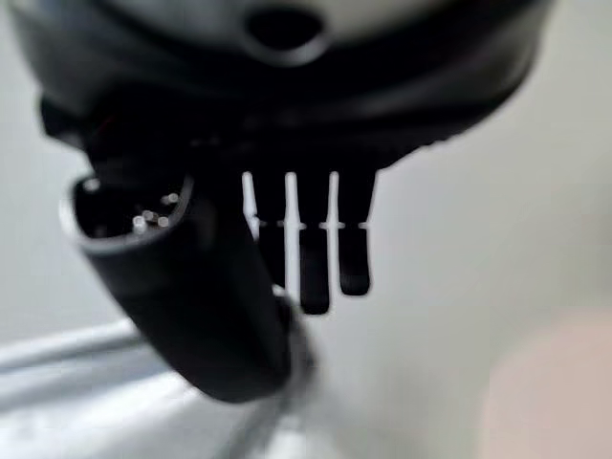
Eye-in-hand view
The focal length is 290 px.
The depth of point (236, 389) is 0.091 meters.
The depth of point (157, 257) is 0.062 meters.
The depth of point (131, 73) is 0.051 meters.
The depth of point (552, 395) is 0.184 meters.
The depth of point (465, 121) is 0.067 meters.
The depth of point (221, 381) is 0.087 meters.
